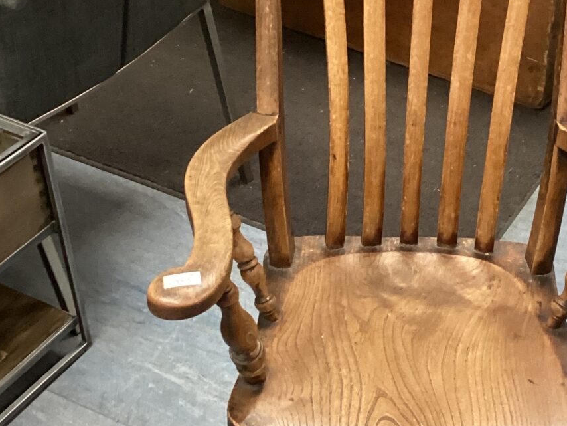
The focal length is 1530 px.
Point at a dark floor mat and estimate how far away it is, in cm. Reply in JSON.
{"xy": [188, 115], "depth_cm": 275.2}
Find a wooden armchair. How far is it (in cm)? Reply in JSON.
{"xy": [409, 292], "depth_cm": 193.7}
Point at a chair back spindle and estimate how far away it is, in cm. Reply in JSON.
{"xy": [420, 28], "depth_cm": 191.2}
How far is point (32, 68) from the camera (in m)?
2.13
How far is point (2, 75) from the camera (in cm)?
210.6
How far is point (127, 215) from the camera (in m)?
2.53
